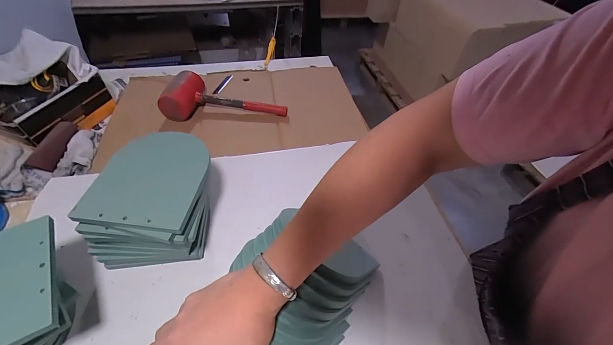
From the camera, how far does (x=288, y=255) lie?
0.261m

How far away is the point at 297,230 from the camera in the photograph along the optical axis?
0.264 meters

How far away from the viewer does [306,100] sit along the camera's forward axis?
97.5 centimetres

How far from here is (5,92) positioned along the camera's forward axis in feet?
2.219

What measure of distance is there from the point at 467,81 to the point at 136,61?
1.788 m

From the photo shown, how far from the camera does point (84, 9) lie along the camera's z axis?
1.381m

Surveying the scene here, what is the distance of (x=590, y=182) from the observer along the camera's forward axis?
0.193 meters

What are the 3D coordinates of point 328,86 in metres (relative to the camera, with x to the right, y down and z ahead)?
(0.076, -0.299, 0.973)

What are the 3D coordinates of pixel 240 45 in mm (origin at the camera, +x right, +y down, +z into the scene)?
(-478, -913, 2005)

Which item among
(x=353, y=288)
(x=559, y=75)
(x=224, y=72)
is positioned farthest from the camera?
(x=224, y=72)

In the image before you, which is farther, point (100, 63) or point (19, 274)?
point (100, 63)

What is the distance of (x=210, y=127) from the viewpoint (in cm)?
73.6

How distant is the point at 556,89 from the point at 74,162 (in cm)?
77.4

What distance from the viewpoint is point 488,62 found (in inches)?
8.95

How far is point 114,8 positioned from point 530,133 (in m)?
1.849

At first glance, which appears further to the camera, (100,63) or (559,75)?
(100,63)

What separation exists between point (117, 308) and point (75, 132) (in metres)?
0.449

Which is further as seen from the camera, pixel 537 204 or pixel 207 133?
pixel 207 133

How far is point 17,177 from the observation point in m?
0.555

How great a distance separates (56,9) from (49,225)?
1.291 meters

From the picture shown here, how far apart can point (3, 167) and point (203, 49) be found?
1.626 metres

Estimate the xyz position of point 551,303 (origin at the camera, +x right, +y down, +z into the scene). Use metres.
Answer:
(0.184, 0.099, 0.209)

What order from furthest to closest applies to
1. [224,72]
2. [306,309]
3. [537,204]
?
1. [224,72]
2. [306,309]
3. [537,204]
